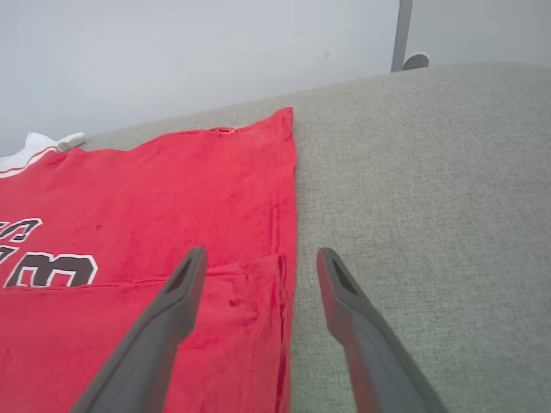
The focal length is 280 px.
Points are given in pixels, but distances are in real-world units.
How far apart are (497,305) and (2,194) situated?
0.448 m

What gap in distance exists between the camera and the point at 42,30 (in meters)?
0.388

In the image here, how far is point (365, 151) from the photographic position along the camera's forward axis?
239 mm

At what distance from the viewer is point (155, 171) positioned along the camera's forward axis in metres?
0.260

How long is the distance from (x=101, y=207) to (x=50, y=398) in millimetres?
145

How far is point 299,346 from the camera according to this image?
0.511ft

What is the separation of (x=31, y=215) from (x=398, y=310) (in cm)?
31.9

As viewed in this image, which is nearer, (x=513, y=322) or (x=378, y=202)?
(x=513, y=322)

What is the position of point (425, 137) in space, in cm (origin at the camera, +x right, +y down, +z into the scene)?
(12.3, -5.7, 24.0)

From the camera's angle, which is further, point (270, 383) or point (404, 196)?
point (404, 196)

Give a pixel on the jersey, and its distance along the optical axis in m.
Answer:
[148, 190], 0.247 m

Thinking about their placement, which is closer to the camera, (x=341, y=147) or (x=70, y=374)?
(x=70, y=374)

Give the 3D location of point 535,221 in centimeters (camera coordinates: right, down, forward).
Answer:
(16.0, 0.9, 17.9)

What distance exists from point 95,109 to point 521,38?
72.5 cm

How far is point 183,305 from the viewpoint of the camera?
0.079 m

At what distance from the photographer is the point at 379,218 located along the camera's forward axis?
0.196 metres

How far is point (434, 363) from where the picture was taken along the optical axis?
142 mm

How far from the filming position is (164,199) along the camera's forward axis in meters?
0.236
